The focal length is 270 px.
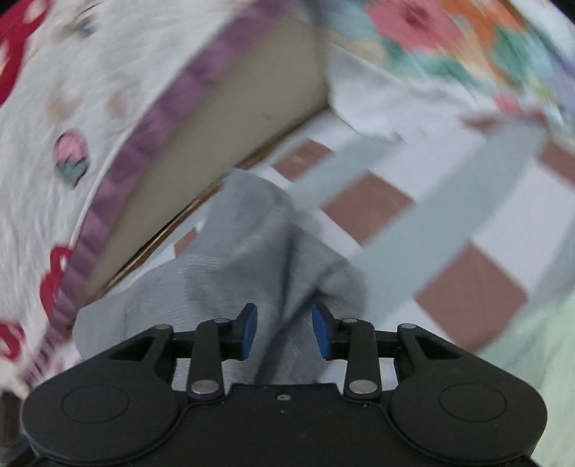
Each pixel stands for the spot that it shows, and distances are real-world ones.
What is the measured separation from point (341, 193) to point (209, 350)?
194 mm

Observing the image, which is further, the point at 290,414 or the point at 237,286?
the point at 237,286

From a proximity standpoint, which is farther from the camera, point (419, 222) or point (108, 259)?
point (108, 259)

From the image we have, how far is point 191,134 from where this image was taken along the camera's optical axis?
0.348 m

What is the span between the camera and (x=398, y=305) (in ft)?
0.514

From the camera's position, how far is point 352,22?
0.918ft

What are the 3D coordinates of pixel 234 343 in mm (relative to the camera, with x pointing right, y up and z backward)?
(-17, -33, -84)

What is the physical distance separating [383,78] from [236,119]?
22.2cm

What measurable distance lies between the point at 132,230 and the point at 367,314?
0.382 m

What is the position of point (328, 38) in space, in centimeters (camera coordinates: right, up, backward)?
(6.3, 30.9, -30.7)

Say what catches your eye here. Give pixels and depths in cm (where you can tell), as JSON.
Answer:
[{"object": "pale green cloth", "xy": [532, 359]}, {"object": "sweater", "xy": [252, 259], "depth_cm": 15.8}]

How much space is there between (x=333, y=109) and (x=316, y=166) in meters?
0.113

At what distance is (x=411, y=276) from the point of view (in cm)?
16.2

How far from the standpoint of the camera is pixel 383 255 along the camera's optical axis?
0.594ft

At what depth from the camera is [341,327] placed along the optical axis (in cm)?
9.4

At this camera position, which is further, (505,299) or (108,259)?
(108,259)

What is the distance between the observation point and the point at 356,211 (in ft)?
0.704

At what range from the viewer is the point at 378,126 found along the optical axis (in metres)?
0.263
